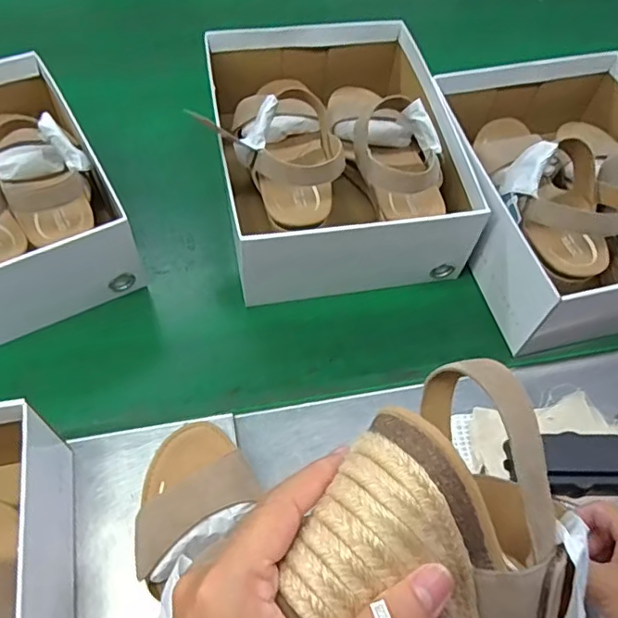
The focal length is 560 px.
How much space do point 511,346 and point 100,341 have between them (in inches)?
16.15

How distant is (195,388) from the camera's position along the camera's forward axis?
0.53m

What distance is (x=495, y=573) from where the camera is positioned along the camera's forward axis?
0.695ft

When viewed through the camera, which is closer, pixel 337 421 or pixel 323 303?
pixel 337 421

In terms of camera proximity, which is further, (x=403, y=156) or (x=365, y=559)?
(x=403, y=156)

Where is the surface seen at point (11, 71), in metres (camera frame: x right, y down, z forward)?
(-0.321, -0.256, 0.605)

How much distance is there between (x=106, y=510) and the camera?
17.86 inches

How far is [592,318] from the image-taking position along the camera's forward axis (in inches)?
25.28

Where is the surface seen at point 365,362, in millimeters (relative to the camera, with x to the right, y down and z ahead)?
(56, 53, 546)

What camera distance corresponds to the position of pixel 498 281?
550 mm

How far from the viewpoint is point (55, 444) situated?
42.5 cm

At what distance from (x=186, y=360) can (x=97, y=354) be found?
8.7 centimetres

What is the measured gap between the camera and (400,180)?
0.51 metres

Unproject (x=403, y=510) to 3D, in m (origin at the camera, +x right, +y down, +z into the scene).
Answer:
(0.034, 0.073, 0.199)

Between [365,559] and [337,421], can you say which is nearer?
[365,559]

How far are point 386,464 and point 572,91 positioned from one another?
688 mm

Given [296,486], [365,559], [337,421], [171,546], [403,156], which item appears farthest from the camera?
[403,156]

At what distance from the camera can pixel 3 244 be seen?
0.49 m

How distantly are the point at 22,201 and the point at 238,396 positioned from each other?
0.821 ft

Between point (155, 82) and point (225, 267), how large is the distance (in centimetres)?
31.5

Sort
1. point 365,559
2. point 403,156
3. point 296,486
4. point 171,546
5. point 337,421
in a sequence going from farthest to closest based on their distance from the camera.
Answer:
point 403,156, point 337,421, point 171,546, point 296,486, point 365,559

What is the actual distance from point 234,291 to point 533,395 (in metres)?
0.31

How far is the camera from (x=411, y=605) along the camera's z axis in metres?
0.19
